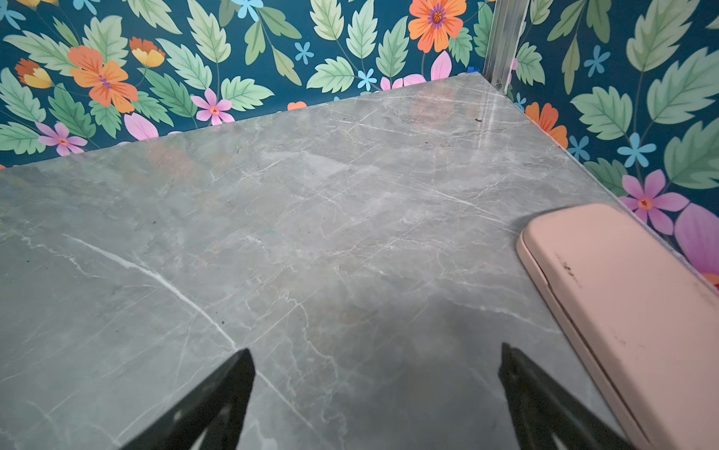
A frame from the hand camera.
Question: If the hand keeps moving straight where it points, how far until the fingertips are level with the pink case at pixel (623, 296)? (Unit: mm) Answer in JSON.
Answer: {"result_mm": 45}

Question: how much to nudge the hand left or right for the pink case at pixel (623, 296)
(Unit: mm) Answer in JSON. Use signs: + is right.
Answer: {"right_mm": 140}

